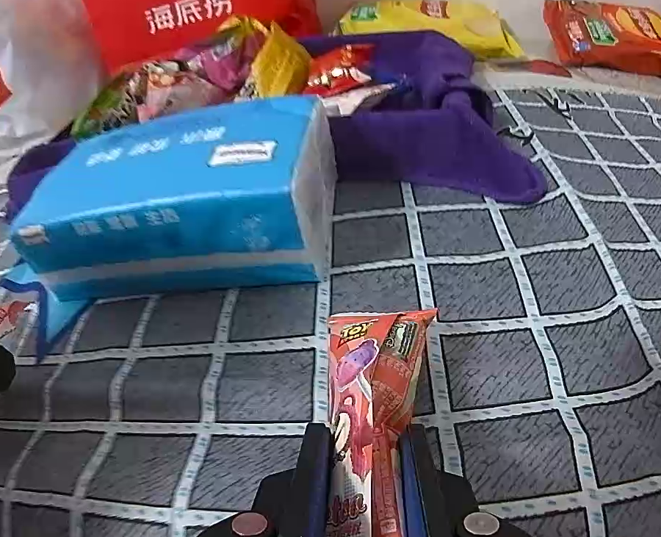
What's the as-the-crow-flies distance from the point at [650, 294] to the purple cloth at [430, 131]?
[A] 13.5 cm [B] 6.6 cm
A
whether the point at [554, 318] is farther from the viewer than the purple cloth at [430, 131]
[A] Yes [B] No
B
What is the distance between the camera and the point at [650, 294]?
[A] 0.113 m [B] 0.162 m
B
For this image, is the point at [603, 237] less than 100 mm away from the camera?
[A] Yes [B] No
B
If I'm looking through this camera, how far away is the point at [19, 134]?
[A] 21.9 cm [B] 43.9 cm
B
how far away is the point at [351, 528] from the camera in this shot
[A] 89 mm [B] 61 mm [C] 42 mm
A
